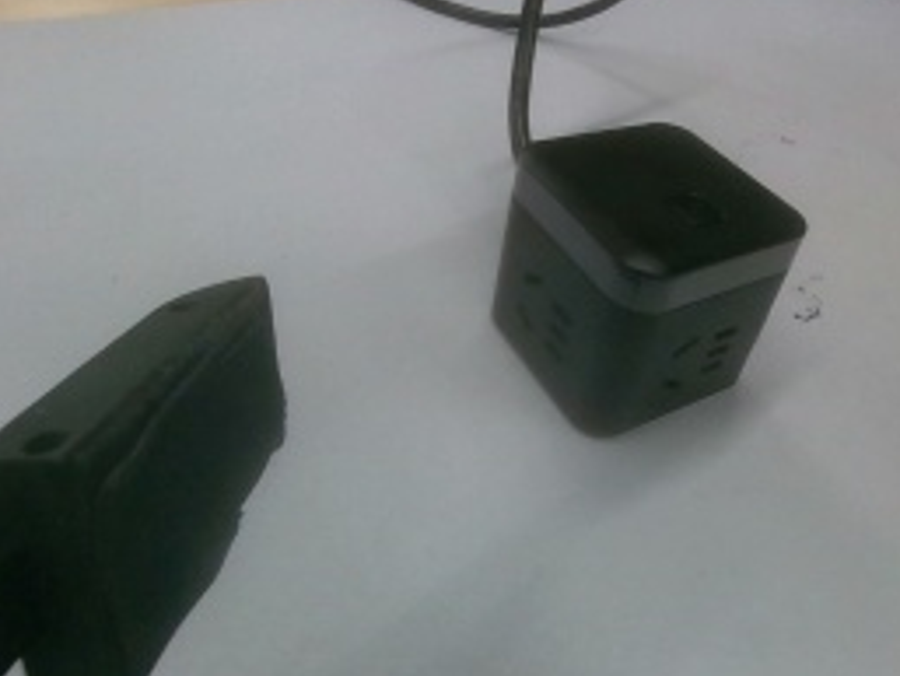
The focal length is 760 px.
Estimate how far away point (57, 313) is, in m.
0.203
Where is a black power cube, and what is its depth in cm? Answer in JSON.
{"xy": [653, 239], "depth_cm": 17.4}
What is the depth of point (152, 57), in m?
0.317
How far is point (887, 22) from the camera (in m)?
0.535
